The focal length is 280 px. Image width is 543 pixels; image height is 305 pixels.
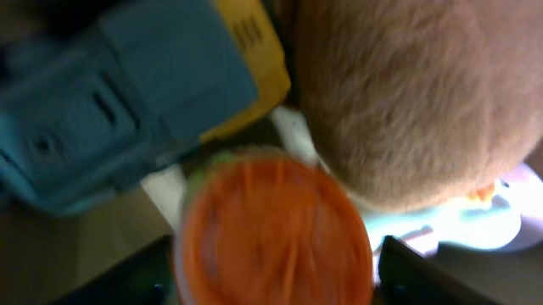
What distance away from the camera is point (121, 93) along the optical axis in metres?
0.067

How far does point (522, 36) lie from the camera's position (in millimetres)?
64

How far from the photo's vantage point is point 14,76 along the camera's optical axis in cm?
6.6

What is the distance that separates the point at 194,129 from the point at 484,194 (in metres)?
0.115

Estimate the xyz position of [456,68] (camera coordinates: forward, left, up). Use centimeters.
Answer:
(6.5, -4.4, 2.0)

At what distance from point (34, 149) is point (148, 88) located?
33mm

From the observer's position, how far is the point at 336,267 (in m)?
0.077

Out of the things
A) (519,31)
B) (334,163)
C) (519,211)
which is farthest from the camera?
(519,211)

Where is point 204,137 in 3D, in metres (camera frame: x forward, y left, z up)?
(0.075, 0.019, 0.004)

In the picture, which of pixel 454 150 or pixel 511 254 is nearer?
pixel 454 150

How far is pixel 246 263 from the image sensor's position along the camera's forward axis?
75 millimetres

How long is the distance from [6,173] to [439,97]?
112mm

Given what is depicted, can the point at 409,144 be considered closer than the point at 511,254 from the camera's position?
Yes

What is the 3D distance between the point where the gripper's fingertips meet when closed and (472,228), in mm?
89

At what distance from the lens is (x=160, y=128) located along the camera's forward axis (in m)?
0.072

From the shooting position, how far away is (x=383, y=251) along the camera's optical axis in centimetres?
8.8

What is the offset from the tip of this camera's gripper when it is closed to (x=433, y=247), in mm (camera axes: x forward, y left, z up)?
(28, -73, -9)

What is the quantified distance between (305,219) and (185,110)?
45 millimetres

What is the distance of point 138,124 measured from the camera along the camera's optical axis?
0.070m

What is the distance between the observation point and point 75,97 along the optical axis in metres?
0.067

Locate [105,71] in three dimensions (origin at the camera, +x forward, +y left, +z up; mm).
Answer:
(66, 40, 20)

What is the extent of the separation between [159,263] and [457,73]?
0.327 feet

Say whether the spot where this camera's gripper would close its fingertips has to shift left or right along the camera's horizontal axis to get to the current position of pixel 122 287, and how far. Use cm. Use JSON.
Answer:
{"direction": "left", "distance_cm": 3.7}

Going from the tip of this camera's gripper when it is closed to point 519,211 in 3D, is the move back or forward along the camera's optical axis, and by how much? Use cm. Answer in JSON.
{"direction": "forward", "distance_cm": 1.7}

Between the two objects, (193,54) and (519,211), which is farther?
(519,211)

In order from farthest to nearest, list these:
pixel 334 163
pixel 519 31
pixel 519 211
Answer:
pixel 519 211 → pixel 334 163 → pixel 519 31
